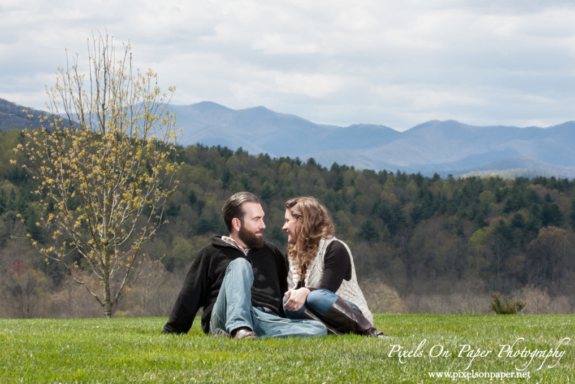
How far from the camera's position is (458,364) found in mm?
4617

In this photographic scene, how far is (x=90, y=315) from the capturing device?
184ft

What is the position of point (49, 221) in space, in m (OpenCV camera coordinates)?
(-6.98, 0.88, 17.71)

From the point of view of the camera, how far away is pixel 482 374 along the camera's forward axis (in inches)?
171

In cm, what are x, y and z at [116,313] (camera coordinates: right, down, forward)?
(-1638, 1166, 5795)

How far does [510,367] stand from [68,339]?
4320 millimetres

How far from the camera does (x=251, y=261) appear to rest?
21.8 feet

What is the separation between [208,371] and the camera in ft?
14.1

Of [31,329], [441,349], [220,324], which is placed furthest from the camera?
[31,329]

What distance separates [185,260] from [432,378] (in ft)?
211

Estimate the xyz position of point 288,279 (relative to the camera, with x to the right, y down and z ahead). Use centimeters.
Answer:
(1, 101, 700)

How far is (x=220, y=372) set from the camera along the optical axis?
14.0 feet

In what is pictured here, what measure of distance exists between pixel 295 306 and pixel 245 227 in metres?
1.04

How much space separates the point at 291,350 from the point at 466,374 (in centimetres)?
149

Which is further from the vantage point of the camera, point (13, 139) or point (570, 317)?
point (13, 139)

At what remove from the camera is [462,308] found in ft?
232

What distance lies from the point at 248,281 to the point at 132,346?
127 cm

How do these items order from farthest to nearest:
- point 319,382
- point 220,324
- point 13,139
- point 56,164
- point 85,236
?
point 13,139 → point 85,236 → point 56,164 → point 220,324 → point 319,382

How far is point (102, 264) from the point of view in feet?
58.6

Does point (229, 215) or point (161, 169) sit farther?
point (161, 169)

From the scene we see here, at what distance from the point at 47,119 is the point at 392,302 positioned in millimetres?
60204

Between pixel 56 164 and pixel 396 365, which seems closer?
pixel 396 365

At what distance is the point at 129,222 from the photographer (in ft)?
210
